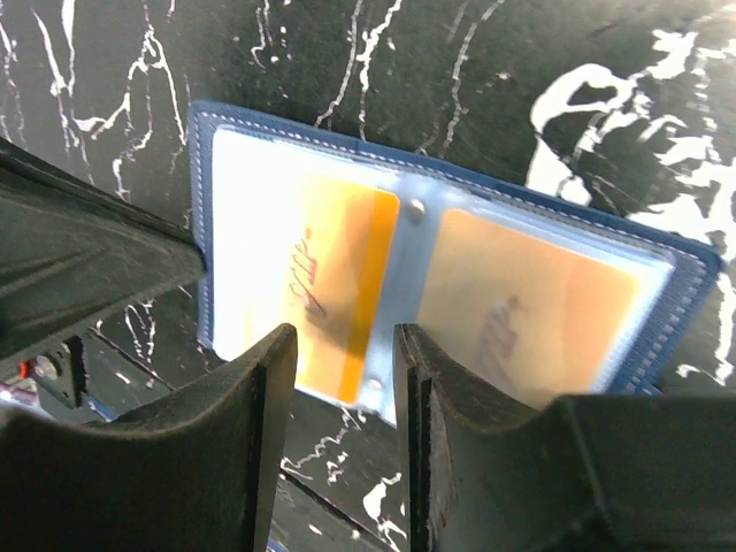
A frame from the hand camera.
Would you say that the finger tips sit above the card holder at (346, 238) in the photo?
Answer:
No.
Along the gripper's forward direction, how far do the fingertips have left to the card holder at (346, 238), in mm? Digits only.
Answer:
21
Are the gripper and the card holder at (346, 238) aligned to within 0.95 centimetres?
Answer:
No.
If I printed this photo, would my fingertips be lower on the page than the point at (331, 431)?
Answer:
No.
